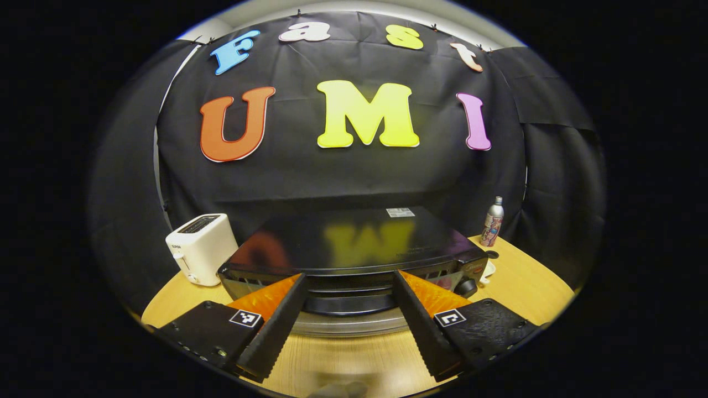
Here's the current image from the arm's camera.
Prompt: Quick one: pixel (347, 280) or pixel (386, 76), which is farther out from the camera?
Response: pixel (386, 76)

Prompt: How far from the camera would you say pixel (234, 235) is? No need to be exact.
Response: about 55 cm

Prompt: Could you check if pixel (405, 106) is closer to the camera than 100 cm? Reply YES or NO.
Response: YES

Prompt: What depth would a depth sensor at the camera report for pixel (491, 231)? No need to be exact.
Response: about 46 cm

